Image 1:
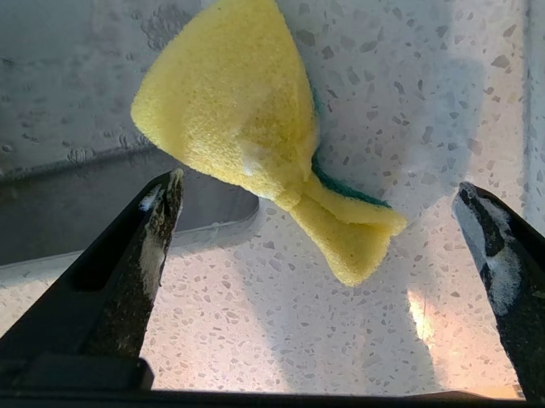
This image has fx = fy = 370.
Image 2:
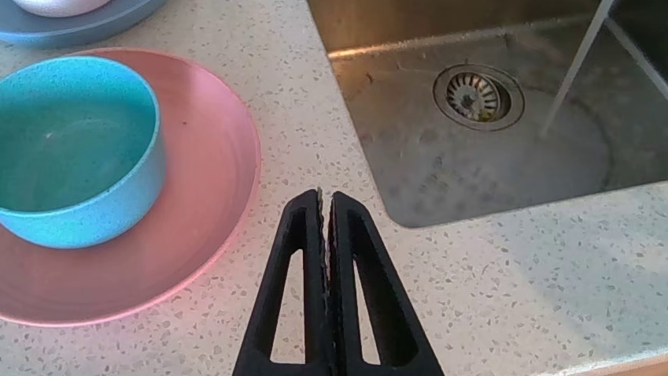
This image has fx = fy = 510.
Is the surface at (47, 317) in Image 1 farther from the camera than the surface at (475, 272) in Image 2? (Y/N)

N

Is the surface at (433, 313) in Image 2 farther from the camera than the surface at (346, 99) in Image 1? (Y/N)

Y

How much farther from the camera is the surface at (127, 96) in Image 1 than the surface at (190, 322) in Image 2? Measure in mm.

89 millimeters

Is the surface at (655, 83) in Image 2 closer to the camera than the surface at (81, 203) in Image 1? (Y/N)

N

